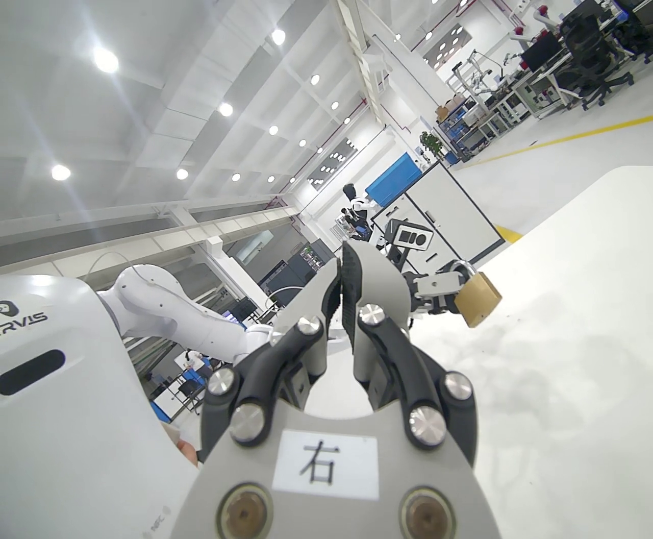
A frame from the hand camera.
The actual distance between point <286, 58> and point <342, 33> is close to 1.18 metres.
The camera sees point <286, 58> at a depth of 3.79 metres.
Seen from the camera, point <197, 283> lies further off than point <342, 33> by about 1.10 metres.
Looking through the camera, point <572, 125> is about 2.80 metres away.
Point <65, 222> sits 2.95 metres from the camera.
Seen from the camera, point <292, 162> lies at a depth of 6.14 metres.
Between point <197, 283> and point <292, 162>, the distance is 3.64 metres.
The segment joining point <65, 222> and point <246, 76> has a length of 3.21 metres.
